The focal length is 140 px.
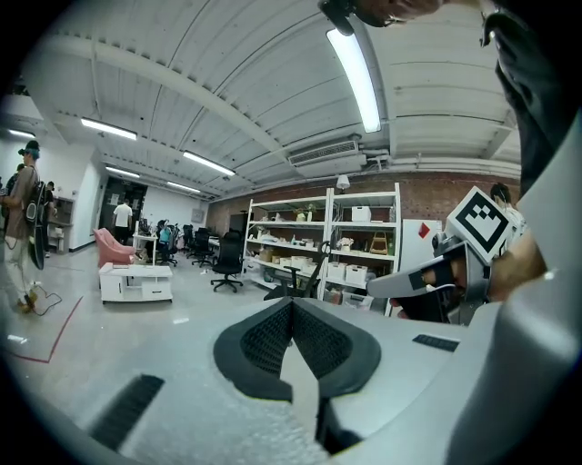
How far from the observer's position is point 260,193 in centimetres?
416.0

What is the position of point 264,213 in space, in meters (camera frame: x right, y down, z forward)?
(-0.764, -0.476, 3.826)

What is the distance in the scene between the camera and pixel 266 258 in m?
2.743

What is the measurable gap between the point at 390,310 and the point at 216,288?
292.5cm

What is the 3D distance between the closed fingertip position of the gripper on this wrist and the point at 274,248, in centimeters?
302.7

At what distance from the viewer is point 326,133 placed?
1799 millimetres

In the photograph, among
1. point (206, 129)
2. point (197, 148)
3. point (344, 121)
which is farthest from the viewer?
point (197, 148)

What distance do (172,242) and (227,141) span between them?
2.955 m

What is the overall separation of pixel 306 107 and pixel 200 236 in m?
4.377

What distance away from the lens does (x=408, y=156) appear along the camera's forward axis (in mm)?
2044

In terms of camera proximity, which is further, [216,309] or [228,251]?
[228,251]

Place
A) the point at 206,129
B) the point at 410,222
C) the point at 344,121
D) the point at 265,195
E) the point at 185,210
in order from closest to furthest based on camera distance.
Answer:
the point at 410,222 → the point at 344,121 → the point at 206,129 → the point at 265,195 → the point at 185,210

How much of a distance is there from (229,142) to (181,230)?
276.0 centimetres

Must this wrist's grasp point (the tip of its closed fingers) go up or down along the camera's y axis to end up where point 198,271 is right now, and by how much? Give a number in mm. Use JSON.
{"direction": "down", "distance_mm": 1035}

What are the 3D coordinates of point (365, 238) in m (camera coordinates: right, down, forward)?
(1.311, 0.139, 2.262)

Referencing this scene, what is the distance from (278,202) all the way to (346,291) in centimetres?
203.6

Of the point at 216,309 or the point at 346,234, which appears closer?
the point at 216,309

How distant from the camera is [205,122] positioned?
1.768m

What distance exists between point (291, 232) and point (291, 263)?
3.241 ft

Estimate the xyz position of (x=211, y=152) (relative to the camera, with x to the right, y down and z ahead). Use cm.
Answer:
(-184.5, -182.5, 266.7)

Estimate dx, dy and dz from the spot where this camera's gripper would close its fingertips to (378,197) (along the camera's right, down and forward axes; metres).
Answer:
(1.249, -0.530, 1.640)

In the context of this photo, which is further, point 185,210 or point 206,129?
point 185,210

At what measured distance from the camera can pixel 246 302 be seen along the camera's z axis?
2.067 meters

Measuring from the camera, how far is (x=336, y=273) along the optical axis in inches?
74.88

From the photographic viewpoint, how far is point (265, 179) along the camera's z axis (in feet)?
13.449

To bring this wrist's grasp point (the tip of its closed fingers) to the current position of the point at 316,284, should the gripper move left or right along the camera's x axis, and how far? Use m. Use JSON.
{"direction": "right", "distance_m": 0.278}

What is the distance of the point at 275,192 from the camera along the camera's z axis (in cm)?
375.4
